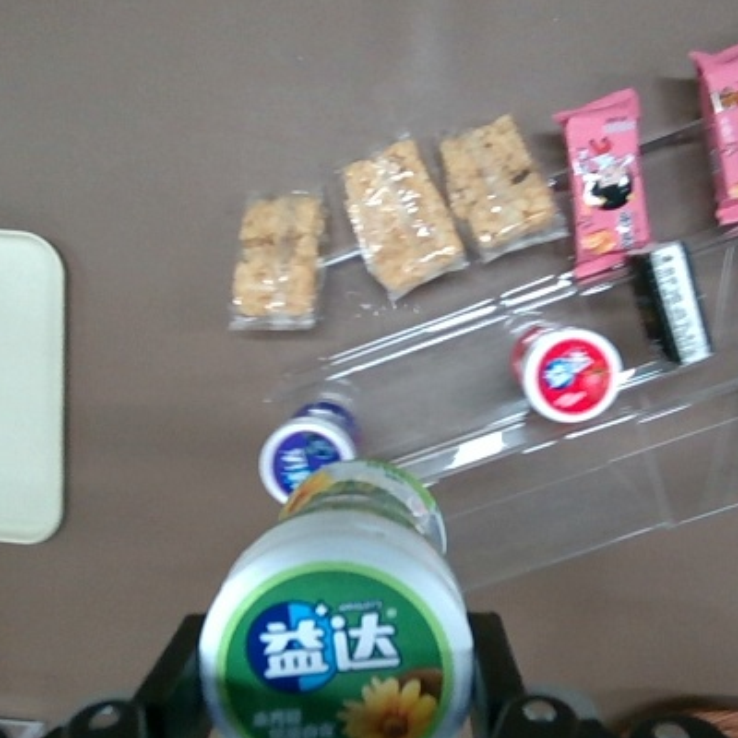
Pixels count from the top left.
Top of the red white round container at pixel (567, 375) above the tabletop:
16.9 centimetres
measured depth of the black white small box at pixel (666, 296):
43.1 centimetres
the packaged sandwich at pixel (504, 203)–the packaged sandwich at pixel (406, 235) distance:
7.5 centimetres
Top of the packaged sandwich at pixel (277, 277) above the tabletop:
5.5 centimetres
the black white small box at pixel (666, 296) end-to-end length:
7.4 centimetres
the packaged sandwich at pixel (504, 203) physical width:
6.9 centimetres
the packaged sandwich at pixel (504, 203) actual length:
9.9 centimetres
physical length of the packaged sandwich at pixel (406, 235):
10.6 centimetres
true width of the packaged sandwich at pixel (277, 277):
6.2 centimetres
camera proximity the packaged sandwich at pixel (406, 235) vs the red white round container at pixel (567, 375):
the red white round container
